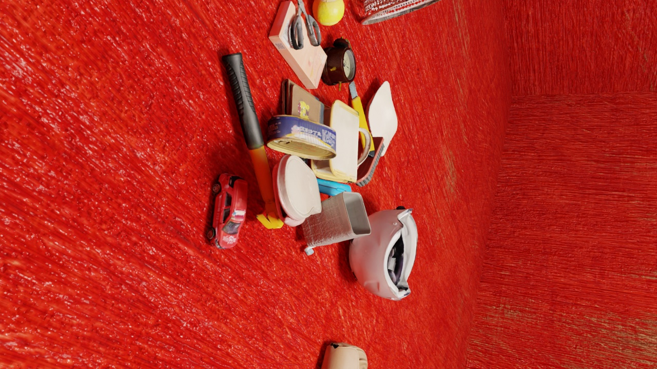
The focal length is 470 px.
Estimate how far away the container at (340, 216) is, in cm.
96.0
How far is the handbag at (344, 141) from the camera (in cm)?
102.9
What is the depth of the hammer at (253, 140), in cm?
77.9
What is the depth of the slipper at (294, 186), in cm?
80.4
